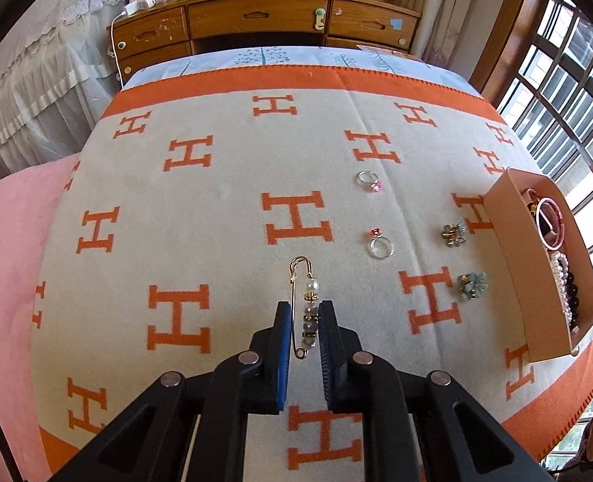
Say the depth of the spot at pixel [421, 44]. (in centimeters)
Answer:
About 66 cm
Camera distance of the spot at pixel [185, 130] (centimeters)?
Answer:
About 23 cm
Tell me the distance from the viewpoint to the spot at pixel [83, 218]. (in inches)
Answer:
About 7 in
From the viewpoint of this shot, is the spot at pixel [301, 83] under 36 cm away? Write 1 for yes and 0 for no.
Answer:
1
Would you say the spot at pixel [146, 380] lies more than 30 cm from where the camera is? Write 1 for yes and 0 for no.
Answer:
0
